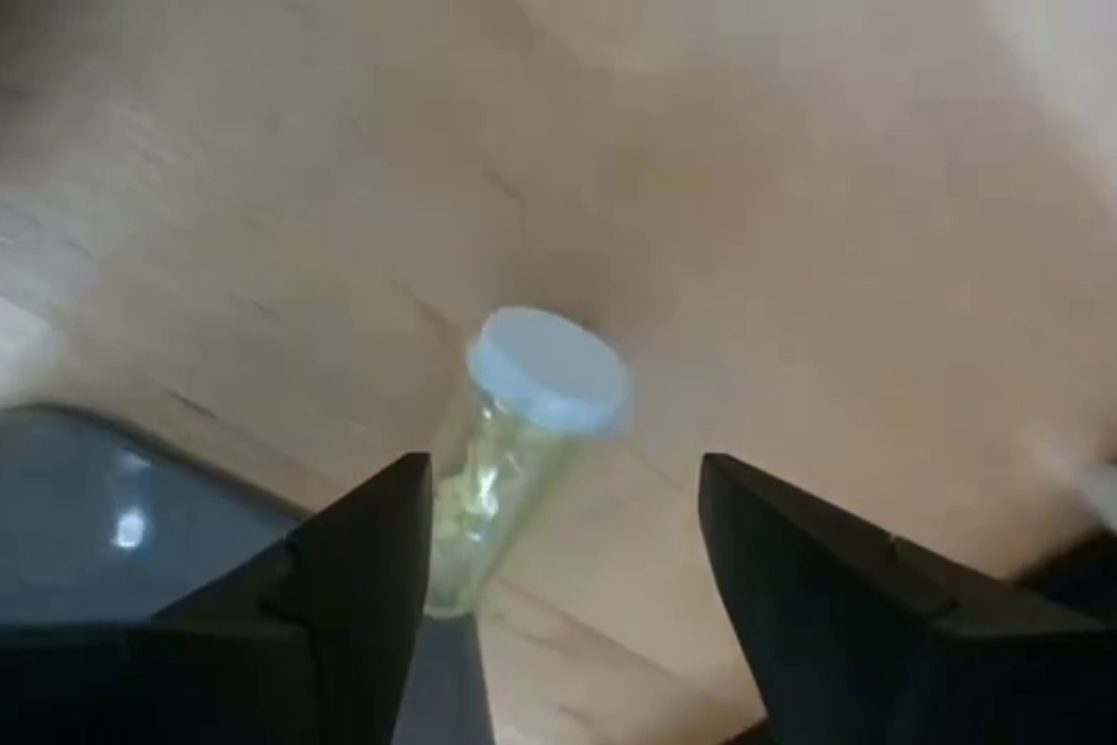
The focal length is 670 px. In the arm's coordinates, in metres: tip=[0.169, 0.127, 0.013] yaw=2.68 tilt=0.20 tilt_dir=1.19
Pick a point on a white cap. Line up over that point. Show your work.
White cap: at (545, 365)
Going straight down, the gripper lands at: (567, 411)
Offset right in the image: about -0.004 m
Offset up in the image: about 0.009 m
Image right, in the arm's axes = (cos(yaw), sin(yaw)) = (cos(2.68), sin(2.68)) = (-0.895, 0.445)
Image up, in the arm's axes = (-sin(yaw), cos(yaw)) = (-0.445, -0.895)
Move = offset right * image right + offset up * image up = -0.004 * (-0.895, 0.445) + 0.009 * (-0.445, -0.895) = (0.000, -0.010) m
New position = tip + move = (0.169, 0.127) + (0.000, -0.010) = (0.169, 0.117) m
Distance to move = sqrt(0.000^2 + (-0.010)^2) = 0.010 m
Already lined up (within 0.02 m)? 0.010 < 0.02, so yes
